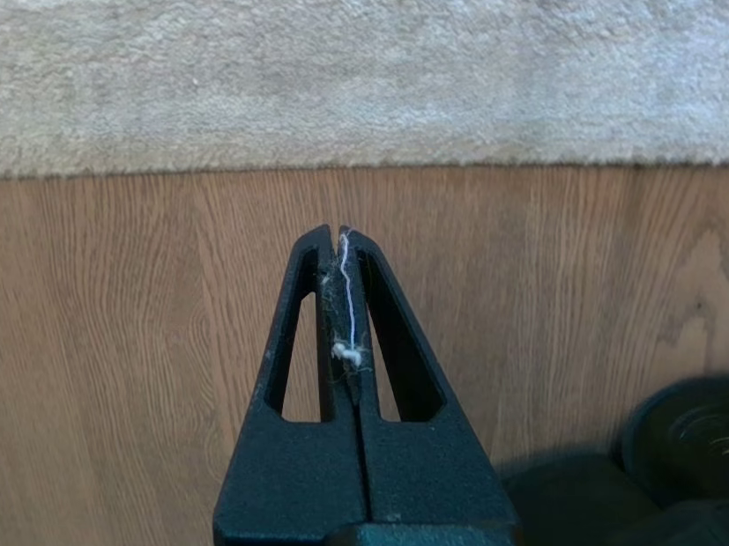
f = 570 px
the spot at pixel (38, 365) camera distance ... 48.5 cm
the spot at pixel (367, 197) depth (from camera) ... 44.7 cm
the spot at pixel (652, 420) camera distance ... 53.6 cm
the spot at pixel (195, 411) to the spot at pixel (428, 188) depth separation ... 7.0 cm
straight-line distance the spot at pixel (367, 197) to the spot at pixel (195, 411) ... 25.5 cm
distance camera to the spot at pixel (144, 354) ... 48.9 cm
